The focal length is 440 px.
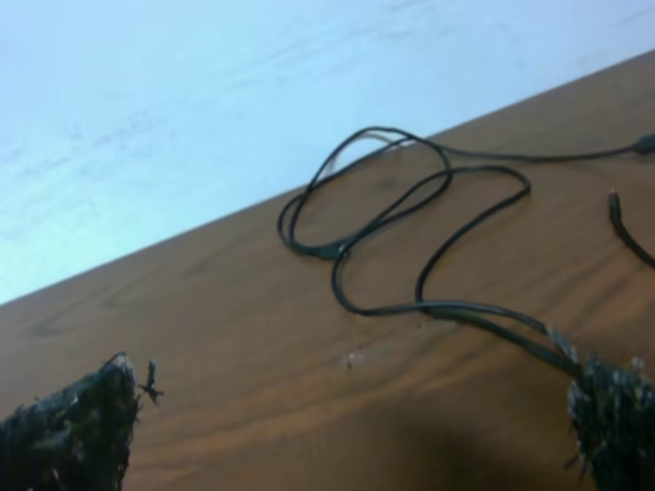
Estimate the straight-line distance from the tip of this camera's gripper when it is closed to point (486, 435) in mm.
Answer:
164

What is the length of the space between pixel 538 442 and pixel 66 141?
542 millimetres

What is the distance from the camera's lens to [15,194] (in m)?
0.535

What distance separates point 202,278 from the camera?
468 millimetres

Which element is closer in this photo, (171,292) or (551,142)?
(551,142)

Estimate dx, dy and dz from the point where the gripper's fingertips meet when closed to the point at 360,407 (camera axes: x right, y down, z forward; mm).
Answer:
(17, 64, 173)

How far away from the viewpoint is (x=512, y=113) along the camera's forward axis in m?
0.516

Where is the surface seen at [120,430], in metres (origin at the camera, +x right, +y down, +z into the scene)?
(-0.042, 0.038, 0.092)

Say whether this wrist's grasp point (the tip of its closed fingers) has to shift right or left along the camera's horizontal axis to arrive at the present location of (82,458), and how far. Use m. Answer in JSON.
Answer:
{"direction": "left", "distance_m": 0.047}

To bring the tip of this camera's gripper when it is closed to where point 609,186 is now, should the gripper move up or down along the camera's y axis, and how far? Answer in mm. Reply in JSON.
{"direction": "up", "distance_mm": 82}

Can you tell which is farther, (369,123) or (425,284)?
(369,123)

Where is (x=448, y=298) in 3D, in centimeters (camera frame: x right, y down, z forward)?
(8.7, 3.8, 31.4)

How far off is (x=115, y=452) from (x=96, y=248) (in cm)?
55.5

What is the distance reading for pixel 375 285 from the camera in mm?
355

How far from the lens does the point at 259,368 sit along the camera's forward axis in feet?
1.072

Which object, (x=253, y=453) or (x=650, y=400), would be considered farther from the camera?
(x=253, y=453)

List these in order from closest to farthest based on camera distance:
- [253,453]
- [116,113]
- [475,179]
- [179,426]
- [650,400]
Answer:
[650,400]
[253,453]
[179,426]
[475,179]
[116,113]

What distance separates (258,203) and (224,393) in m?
0.294

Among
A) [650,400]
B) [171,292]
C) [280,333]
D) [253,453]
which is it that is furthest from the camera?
[171,292]

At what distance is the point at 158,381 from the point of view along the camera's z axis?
1.178ft

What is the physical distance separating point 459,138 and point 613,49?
0.217 meters

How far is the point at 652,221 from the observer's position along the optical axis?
0.978 feet

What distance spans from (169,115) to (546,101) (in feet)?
1.434

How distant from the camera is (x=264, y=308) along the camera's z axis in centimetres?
38.6

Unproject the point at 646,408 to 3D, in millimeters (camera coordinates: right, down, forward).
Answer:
(52, 27, 70)

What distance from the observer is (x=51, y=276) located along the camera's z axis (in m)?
0.594

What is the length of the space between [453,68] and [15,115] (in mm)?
492
